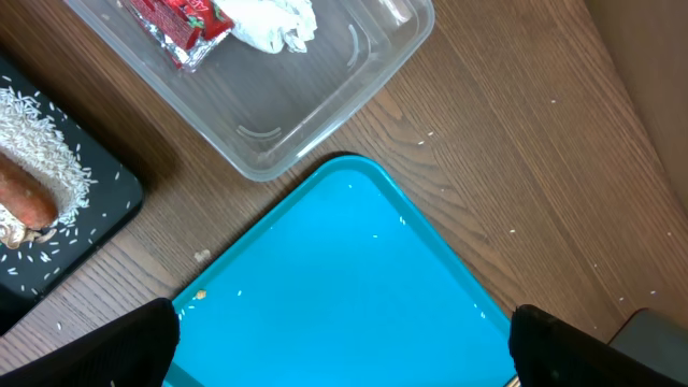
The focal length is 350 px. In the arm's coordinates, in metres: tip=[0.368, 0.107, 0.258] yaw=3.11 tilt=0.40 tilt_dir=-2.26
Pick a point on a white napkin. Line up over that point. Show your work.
White napkin: at (275, 22)
Where the gripper would land: (277, 193)
Gap right in the image ~ -0.004 m
Gap up in the image ~ 0.145 m
Image right, in the arm's axes = (cos(yaw), sin(yaw)) = (cos(3.11), sin(3.11)) = (-1.000, 0.032)
Image up, in the arm's axes = (-sin(yaw), cos(yaw)) = (-0.032, -1.000)
Move = gap right * image right + gap up * image up = -0.004 * (-1.000, 0.032) + 0.145 * (-0.032, -1.000) = (-0.001, -0.145) m
Goal = tip + move = (0.368, 0.107) + (-0.001, -0.145) = (0.367, -0.038) m
Distance to move = sqrt((-0.001)**2 + (-0.145)**2) = 0.145 m
Lined up before the move (within 0.02 m)? 0.145 >= 0.02, so no
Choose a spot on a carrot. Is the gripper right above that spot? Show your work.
Carrot: at (27, 200)
Where the gripper would land: (277, 193)
Gap right in the image ~ -0.199 m
Gap up in the image ~ 0.002 m
Image right, in the arm's axes = (cos(yaw), sin(yaw)) = (cos(3.11), sin(3.11)) = (-1.000, 0.032)
Image up, in the arm's axes = (-sin(yaw), cos(yaw)) = (-0.032, -1.000)
Move = gap right * image right + gap up * image up = -0.199 * (-1.000, 0.032) + 0.002 * (-0.032, -1.000) = (0.199, -0.008) m
Goal = tip + move = (0.368, 0.107) + (0.199, -0.008) = (0.567, 0.099) m
Distance to move = sqrt(0.199**2 + (-0.008)**2) = 0.199 m
Lined up (within 0.02 m)? 0.199 >= 0.02, so no
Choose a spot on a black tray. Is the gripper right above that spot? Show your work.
Black tray: at (115, 195)
Where the gripper would land: (277, 193)
Gap right in the image ~ -0.139 m
Gap up in the image ~ 0.004 m
Image right, in the arm's axes = (cos(yaw), sin(yaw)) = (cos(3.11), sin(3.11)) = (-1.000, 0.032)
Image up, in the arm's axes = (-sin(yaw), cos(yaw)) = (-0.032, -1.000)
Move = gap right * image right + gap up * image up = -0.139 * (-1.000, 0.032) + 0.004 * (-0.032, -1.000) = (0.139, -0.008) m
Goal = tip + move = (0.368, 0.107) + (0.139, -0.008) = (0.507, 0.099) m
Distance to move = sqrt(0.139**2 + (-0.008)**2) = 0.139 m
Lined up (within 0.02 m)? 0.139 >= 0.02, so no
